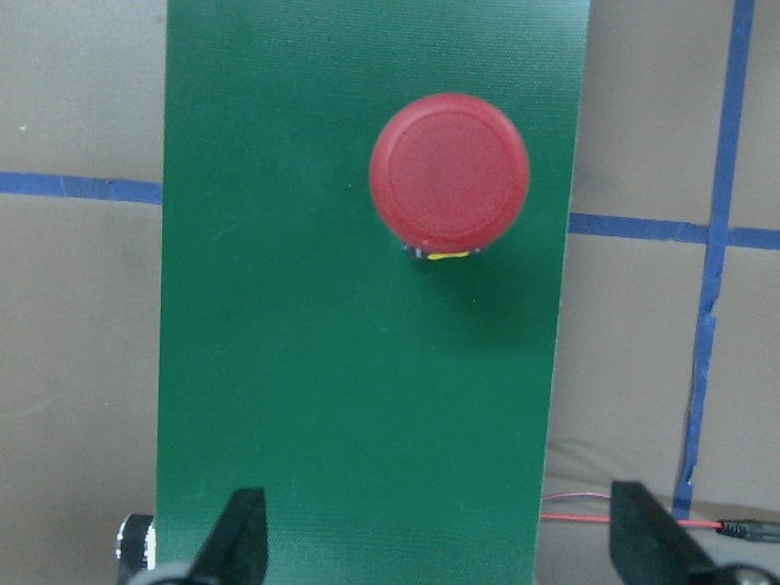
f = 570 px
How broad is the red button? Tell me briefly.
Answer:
Maybe 4.4 cm.
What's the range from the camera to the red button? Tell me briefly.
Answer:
About 15.4 cm.
